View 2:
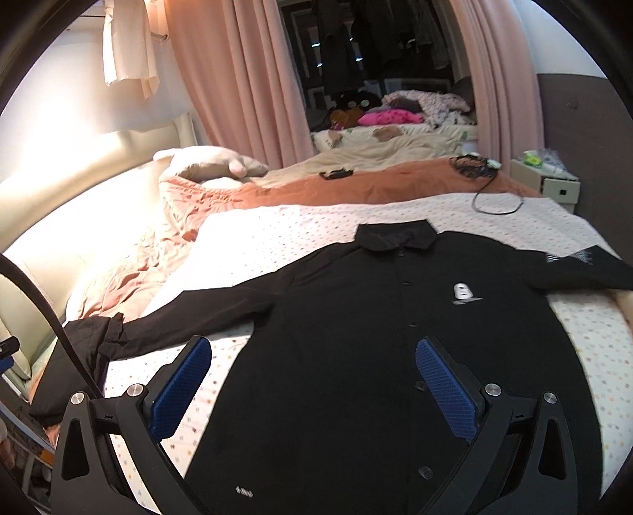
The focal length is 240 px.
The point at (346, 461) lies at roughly 0.170 metres from the camera.
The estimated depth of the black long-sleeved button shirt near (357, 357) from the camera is 0.273 metres.
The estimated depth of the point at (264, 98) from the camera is 1.314 metres.
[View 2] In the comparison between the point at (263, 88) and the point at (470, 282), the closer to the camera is the point at (470, 282).
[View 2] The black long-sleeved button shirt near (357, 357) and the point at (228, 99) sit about 1.727 metres from each other.
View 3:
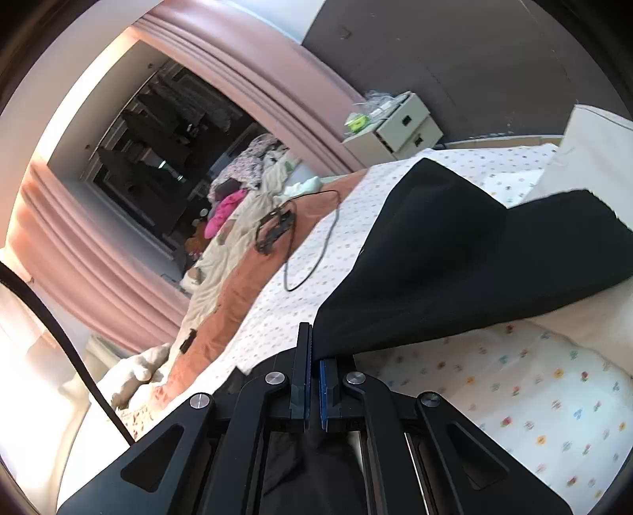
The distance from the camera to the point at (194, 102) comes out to 1.439 metres.
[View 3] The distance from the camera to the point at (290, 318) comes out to 0.440 metres.
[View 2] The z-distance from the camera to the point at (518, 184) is 0.700 metres.
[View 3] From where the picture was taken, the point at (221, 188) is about 1.618 metres away.
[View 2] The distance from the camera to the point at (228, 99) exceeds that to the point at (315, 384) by 1.068 metres.
